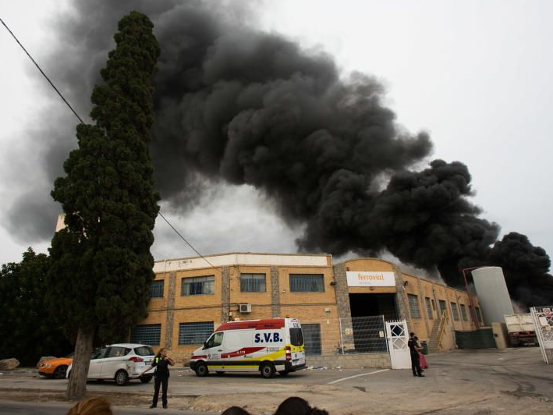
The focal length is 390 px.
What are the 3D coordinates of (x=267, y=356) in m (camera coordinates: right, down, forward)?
(-0.39, 6.06, 16.25)

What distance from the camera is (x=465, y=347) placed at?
115ft

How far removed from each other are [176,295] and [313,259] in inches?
392

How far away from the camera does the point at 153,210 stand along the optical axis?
13947 mm

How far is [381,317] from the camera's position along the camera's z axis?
19300 mm

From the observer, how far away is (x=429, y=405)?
9053 mm

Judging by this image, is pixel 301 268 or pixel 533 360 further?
pixel 301 268

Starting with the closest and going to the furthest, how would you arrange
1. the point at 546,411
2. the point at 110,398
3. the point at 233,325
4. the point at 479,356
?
1. the point at 546,411
2. the point at 110,398
3. the point at 233,325
4. the point at 479,356

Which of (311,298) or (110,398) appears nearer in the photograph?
(110,398)

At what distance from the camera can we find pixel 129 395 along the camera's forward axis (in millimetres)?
12348

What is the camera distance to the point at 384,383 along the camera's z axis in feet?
43.0

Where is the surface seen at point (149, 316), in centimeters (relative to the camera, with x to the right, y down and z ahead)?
(-892, 760, 2762)

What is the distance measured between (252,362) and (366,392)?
637cm

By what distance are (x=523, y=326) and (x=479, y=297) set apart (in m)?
9.98

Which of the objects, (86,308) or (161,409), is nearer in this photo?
(161,409)

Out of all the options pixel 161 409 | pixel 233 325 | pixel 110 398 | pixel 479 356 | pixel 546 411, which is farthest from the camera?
pixel 479 356

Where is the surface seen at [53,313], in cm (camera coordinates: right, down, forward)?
(-704, 335, 1241)

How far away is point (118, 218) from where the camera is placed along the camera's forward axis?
1251 centimetres

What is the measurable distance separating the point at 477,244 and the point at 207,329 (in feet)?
92.9

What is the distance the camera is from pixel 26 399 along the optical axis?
11.6 meters

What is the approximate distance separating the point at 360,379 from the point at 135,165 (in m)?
11.2

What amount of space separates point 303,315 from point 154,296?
35.1ft

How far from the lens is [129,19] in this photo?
15.4 metres
